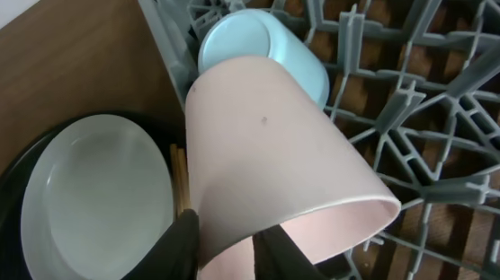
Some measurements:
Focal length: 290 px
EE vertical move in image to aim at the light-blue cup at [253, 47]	up
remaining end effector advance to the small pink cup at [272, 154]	9 mm
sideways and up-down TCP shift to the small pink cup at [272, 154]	16 mm right, then 21 mm up
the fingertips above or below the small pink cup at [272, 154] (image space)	below
